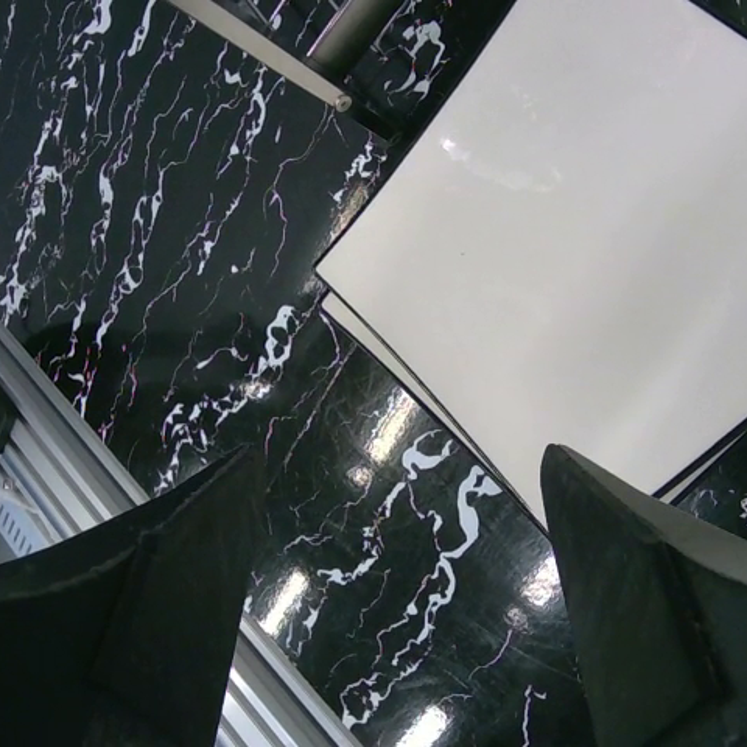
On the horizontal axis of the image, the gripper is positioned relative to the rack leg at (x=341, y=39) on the right.
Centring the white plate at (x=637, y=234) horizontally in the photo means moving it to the left.
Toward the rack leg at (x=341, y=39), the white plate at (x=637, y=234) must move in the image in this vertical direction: up.
